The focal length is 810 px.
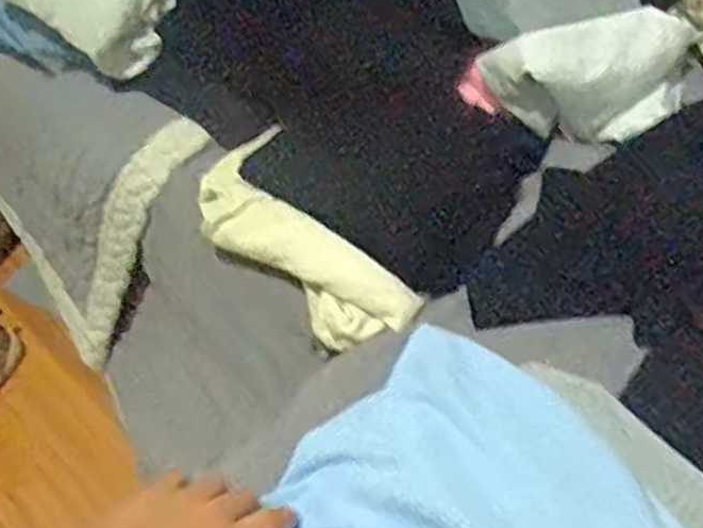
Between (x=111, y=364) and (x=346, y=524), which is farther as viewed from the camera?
(x=111, y=364)

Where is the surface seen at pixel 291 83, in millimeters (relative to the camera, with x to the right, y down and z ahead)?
(-58, -176, 787)

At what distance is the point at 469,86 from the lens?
73.1cm

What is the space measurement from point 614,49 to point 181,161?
15.70 inches

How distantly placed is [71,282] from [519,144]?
537mm

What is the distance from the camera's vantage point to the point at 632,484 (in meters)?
0.516

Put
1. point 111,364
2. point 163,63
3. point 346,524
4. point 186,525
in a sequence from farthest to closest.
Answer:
1. point 111,364
2. point 163,63
3. point 346,524
4. point 186,525

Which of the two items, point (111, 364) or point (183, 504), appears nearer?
point (183, 504)

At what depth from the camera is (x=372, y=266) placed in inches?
25.49

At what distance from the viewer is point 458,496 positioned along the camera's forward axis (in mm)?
499

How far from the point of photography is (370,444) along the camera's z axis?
532 mm

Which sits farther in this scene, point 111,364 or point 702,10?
point 111,364

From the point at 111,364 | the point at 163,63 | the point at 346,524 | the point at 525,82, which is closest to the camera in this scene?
the point at 346,524

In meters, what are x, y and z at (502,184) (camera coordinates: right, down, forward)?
(0.135, -0.071, 0.721)

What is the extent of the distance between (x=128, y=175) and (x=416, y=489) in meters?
0.430

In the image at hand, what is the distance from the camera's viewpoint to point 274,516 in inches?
18.88

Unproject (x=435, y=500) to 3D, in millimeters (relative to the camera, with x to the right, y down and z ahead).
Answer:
(51, 141, 497)

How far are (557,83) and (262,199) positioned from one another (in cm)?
26.5

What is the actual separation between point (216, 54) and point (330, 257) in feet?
0.851

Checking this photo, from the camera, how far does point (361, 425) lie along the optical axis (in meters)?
0.546

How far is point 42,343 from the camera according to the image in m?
1.170

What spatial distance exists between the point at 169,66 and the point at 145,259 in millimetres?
191

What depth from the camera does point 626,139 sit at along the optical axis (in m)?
0.695
